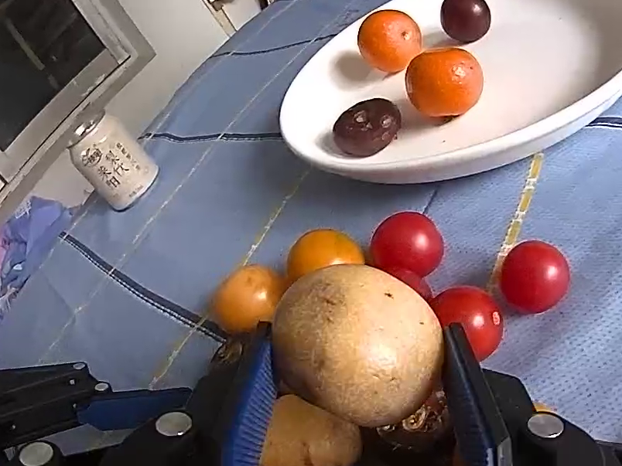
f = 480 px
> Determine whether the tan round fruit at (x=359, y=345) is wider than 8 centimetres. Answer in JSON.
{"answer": false}
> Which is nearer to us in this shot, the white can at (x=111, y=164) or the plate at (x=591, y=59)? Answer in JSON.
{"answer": "plate"}
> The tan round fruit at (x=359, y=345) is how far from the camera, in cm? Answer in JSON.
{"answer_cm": 10.4}
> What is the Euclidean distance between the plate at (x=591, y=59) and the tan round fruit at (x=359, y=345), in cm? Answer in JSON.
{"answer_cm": 24.3}
